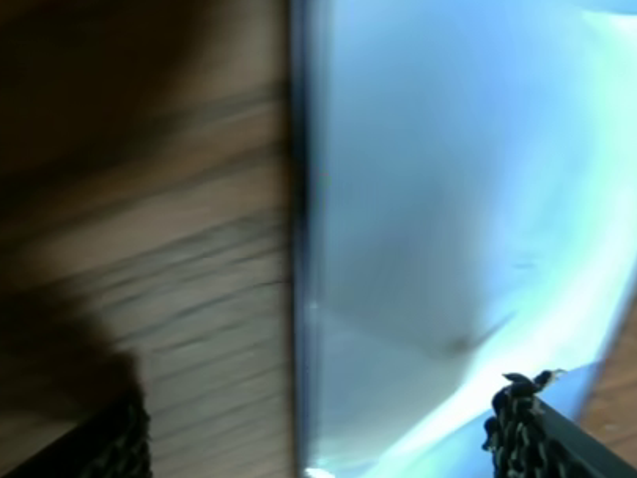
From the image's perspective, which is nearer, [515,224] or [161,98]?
[161,98]

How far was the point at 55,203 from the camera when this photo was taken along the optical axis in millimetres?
71

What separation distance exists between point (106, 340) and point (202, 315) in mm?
17

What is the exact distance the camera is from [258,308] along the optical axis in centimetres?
9.2

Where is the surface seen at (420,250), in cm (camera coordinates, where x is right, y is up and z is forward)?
(1.8, -0.2, 9.2)

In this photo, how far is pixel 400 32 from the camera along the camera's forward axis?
0.07 meters

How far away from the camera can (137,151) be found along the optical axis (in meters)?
0.07

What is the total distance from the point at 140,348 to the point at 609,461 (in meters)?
0.07

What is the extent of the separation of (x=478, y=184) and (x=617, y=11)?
0.03m

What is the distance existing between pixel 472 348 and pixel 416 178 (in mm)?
47

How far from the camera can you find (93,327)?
0.275ft

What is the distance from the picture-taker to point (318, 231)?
0.278 ft

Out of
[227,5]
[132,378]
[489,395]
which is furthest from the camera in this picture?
[489,395]

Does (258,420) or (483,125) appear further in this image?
(258,420)

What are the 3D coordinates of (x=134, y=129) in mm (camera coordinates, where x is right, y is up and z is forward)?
(-25, 15, 69)

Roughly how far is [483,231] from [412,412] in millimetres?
47

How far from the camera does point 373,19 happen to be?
0.07 meters

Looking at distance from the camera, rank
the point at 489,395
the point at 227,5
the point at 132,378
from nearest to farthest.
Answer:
1. the point at 227,5
2. the point at 132,378
3. the point at 489,395

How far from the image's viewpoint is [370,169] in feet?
0.27

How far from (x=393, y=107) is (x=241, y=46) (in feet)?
0.08

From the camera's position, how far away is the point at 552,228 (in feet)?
0.33

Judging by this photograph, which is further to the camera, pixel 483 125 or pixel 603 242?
pixel 603 242

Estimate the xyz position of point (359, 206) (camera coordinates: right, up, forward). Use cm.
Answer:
(0.7, 0.5, 8.4)
